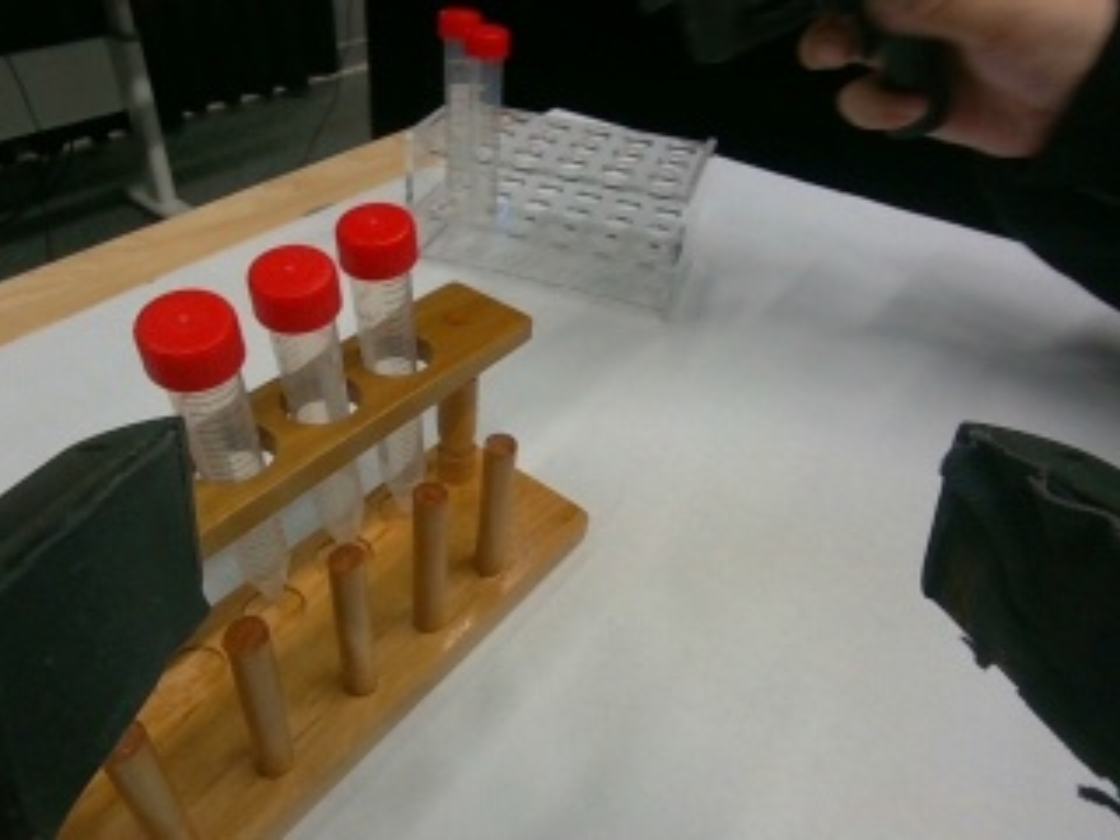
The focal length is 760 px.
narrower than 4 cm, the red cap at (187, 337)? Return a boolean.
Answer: true
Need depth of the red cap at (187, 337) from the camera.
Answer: roughly 15.3 cm
